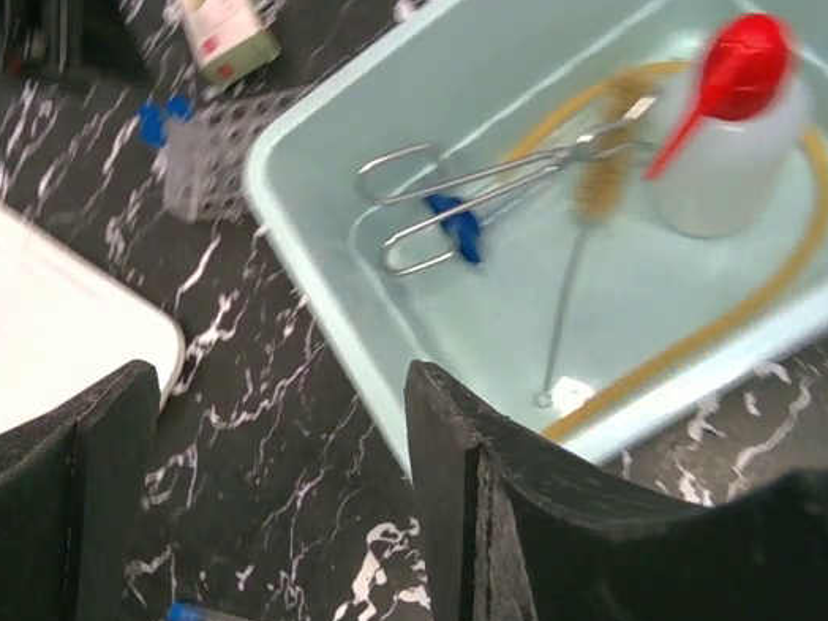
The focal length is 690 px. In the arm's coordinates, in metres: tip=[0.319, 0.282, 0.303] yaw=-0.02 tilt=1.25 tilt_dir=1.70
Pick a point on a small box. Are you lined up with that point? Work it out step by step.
Small box: at (234, 46)
Spot straight below the gripper: (487, 476)
Gap right in the image ~ -0.154 m
Gap up in the image ~ 0.320 m
Image right, in the arm's axes = (cos(yaw), sin(yaw)) = (cos(-0.02), sin(-0.02)) = (1.000, -0.020)
Image up, in the arm's axes = (-sin(yaw), cos(yaw)) = (0.020, 1.000)
Move = gap right * image right + gap up * image up = -0.154 * (1.000, -0.020) + 0.320 * (0.020, 1.000) = (-0.148, 0.323) m
New position = tip + move = (0.319, 0.282) + (-0.148, 0.323) = (0.171, 0.605) m
Length of the move = sqrt((-0.148)**2 + 0.323**2) = 0.355 m
Lined up (within 0.02 m)? 0.355 >= 0.02, so no
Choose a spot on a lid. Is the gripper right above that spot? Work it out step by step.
Lid: at (746, 62)
Spot straight below the gripper: (487, 476)
Gap right in the image ~ 0.135 m
Gap up in the image ~ 0.136 m
Image right, in the arm's axes = (cos(yaw), sin(yaw)) = (cos(-0.02), sin(-0.02)) = (1.000, -0.020)
Image up, in the arm's axes = (-sin(yaw), cos(yaw)) = (0.020, 1.000)
Move = gap right * image right + gap up * image up = 0.135 * (1.000, -0.020) + 0.136 * (0.020, 1.000) = (0.138, 0.133) m
New position = tip + move = (0.319, 0.282) + (0.138, 0.133) = (0.457, 0.415) m
Length of the move = sqrt(0.138**2 + 0.133**2) = 0.192 m
Lined up (within 0.02 m)? 0.192 >= 0.02, so no
